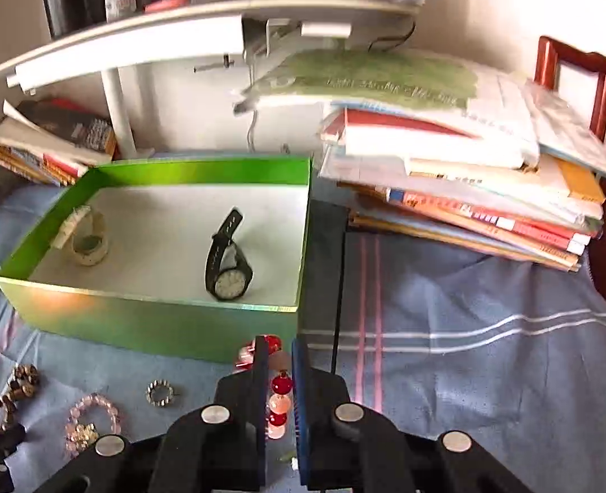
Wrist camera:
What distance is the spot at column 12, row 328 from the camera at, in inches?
10.4

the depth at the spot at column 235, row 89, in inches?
20.3

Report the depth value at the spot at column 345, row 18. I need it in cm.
20.8

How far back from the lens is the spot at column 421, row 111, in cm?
23.1

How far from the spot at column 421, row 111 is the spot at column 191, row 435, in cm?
24.3

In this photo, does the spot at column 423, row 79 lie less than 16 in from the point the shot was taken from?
yes

